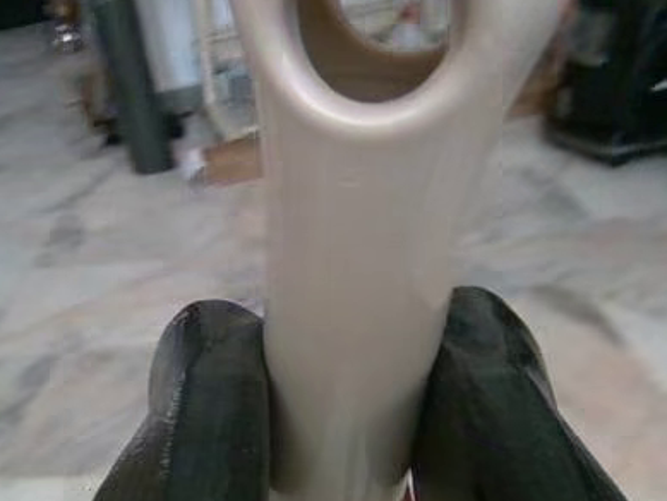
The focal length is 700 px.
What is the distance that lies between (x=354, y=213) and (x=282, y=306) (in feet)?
0.05

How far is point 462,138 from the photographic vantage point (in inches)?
2.46

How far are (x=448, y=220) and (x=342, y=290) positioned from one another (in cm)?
1.2

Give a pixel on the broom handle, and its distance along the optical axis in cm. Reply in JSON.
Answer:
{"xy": [359, 230], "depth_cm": 6.5}

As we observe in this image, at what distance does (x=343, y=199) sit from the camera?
0.210 ft

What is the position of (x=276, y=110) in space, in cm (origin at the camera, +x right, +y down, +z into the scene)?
(-0.5, -1.2, 6.3)

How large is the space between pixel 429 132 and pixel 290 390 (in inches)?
1.34

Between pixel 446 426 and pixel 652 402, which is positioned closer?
pixel 446 426

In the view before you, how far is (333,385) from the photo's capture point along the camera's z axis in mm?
76

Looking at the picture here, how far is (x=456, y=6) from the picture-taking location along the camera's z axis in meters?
0.06

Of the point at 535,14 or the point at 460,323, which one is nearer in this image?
the point at 535,14

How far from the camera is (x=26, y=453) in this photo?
1041mm

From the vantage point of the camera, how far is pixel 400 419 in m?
0.08

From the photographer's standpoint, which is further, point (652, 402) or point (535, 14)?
point (652, 402)

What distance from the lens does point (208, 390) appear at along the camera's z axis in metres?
0.07

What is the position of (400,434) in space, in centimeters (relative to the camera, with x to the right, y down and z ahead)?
(0.8, 2.2, 8.3)

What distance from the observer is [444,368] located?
7.9cm
